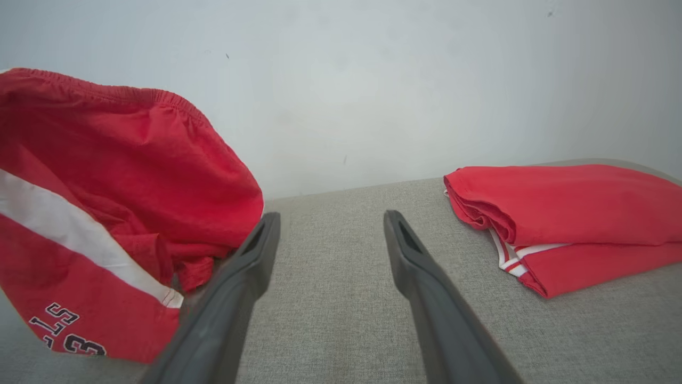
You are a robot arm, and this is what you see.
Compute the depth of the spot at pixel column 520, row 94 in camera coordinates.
445mm.
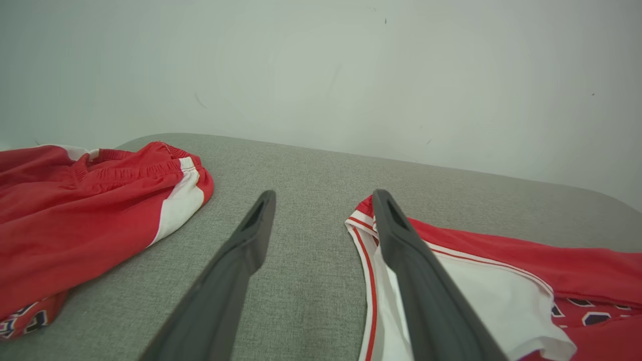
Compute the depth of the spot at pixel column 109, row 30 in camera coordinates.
485mm.
